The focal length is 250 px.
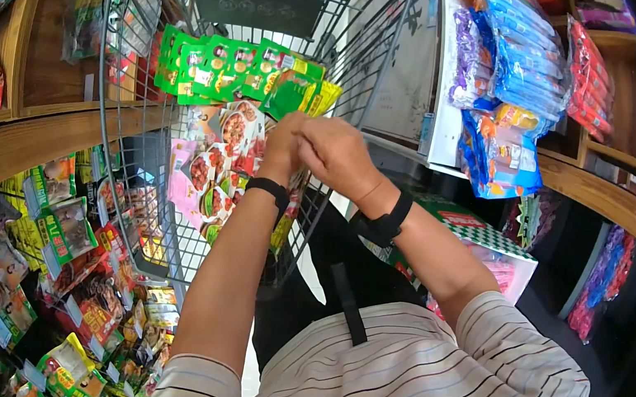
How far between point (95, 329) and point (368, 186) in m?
0.848

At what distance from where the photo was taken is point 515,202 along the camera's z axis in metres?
0.730

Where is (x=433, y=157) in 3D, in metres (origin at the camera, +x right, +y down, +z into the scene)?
(0.233, -0.078, 0.464)

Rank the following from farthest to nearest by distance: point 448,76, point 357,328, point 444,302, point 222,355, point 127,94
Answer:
1. point 127,94
2. point 448,76
3. point 357,328
4. point 444,302
5. point 222,355

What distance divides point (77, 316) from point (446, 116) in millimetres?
970

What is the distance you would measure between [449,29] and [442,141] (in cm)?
23.8

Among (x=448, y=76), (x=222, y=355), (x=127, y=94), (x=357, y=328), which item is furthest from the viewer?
(x=127, y=94)

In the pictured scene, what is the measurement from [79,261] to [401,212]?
0.839m

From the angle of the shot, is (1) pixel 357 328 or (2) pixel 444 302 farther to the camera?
(1) pixel 357 328

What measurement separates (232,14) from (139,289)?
1308 mm

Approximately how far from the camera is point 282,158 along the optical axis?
1.372ft

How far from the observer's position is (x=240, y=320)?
25.9cm

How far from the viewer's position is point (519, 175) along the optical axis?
47.2cm

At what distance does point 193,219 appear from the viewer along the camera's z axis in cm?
61.6

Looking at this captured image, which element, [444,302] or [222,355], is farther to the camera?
[444,302]

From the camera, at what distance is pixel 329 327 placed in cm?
38.7

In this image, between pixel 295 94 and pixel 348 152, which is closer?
pixel 348 152

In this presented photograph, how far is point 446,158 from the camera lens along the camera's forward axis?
0.499 m

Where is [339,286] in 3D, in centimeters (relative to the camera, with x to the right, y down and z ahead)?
(4.2, 15.7, 43.4)

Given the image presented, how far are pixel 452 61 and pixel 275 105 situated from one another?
41.6 cm

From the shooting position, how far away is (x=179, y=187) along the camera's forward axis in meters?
0.587

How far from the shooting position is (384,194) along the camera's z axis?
0.331 meters

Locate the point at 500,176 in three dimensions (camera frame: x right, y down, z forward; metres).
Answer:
(0.405, -0.040, 0.449)
